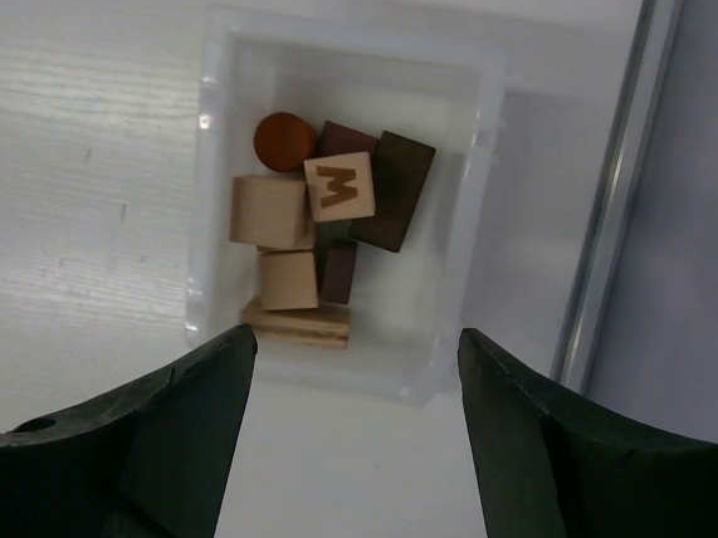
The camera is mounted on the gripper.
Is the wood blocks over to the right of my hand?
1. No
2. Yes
1.
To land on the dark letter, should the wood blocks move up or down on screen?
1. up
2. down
1.
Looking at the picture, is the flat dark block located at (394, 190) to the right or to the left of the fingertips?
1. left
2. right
2.
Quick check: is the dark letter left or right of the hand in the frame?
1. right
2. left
2.
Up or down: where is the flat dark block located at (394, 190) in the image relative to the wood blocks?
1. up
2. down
1.
